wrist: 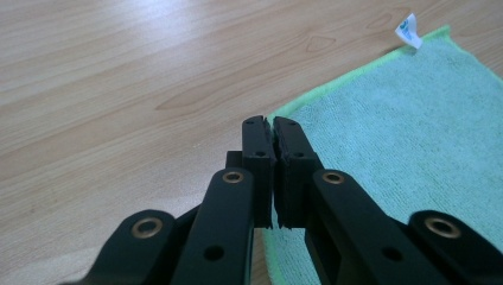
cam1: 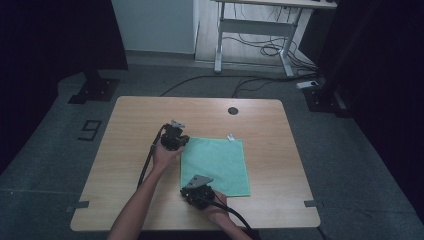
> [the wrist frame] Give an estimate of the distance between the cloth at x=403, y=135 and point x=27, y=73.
The distance is about 26.1 cm.
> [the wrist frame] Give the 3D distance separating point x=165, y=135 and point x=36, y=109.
~8.3 cm
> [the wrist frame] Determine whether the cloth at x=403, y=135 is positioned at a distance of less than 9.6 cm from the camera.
nope
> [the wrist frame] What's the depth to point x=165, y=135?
It's roughly 16.1 cm from the lens.
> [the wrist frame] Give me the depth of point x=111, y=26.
The depth is 19.9 cm.
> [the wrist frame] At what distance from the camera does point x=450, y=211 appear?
Depth: 15.8 cm.
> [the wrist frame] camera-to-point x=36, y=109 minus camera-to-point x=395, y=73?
-4.6 cm.
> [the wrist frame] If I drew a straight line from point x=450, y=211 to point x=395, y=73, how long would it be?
I'd say 11.1 cm.
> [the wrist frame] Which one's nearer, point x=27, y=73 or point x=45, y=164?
point x=45, y=164
